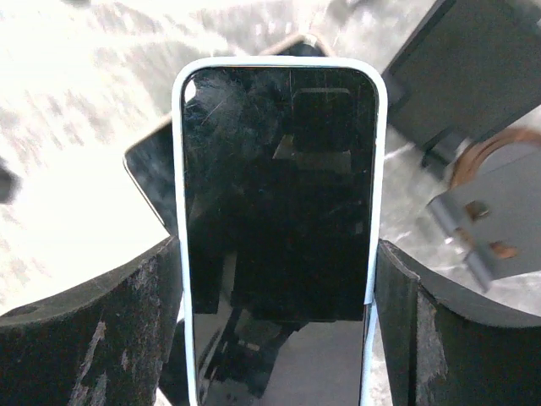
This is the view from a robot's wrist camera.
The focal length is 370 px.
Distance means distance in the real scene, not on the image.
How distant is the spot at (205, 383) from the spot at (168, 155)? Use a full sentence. The real-world distance between the spot at (168, 155) and the spot at (205, 383) is approximately 13.8 cm.
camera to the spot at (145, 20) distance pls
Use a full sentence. The spot at (145, 20) appears at a camera distance of 24.4 cm.
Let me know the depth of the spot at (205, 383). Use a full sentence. The spot at (205, 383) appears at a camera distance of 15.1 cm.
